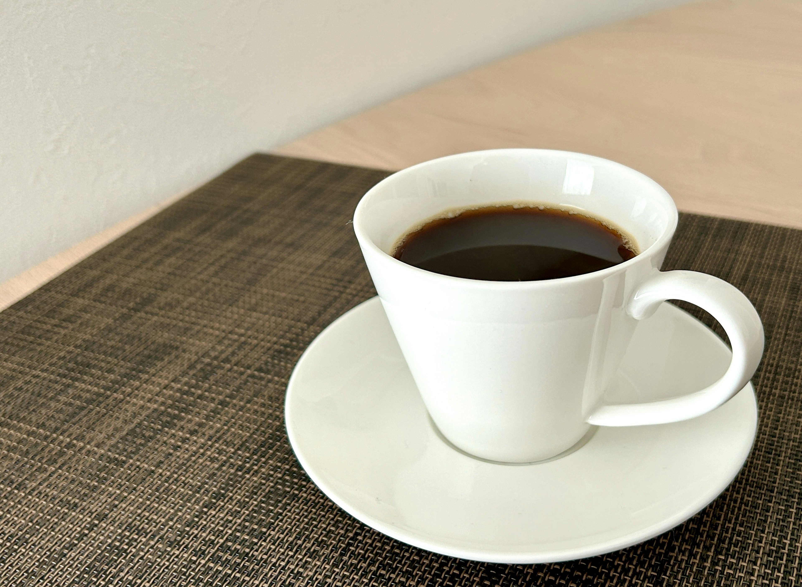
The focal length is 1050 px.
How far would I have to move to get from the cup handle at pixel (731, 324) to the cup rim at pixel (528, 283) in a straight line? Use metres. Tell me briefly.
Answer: Straight line: 0.058 m.
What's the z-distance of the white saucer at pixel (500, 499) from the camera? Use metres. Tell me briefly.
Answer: Roughly 0.312 m.
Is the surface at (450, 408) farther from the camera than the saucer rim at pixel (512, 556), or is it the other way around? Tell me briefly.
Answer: That's the surface at (450, 408).
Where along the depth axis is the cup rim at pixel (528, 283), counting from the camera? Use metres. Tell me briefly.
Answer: It's roughly 0.288 m from the lens.
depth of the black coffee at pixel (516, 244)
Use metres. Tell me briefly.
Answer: 0.352 m from the camera.
